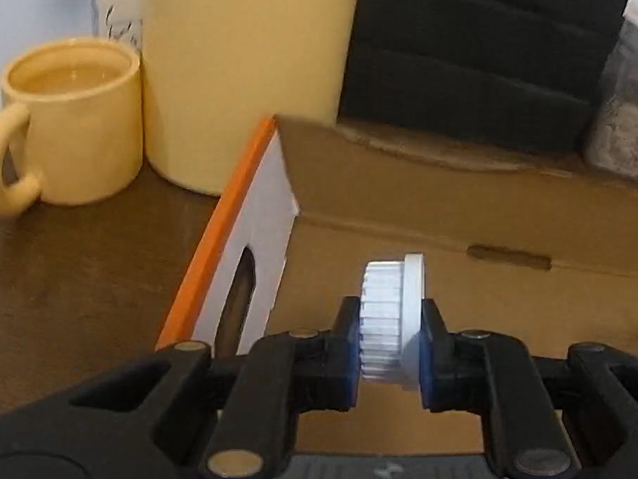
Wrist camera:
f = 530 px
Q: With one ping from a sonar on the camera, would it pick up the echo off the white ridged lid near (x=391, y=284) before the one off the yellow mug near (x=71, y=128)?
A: yes
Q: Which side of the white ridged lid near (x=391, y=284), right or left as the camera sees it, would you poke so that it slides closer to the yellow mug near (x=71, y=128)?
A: right
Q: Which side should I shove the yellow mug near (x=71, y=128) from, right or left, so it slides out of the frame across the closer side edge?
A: right
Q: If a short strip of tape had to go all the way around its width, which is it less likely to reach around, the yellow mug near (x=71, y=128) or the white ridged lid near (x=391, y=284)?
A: the yellow mug
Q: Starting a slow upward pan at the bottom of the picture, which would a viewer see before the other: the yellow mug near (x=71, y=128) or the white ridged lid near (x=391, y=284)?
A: the white ridged lid
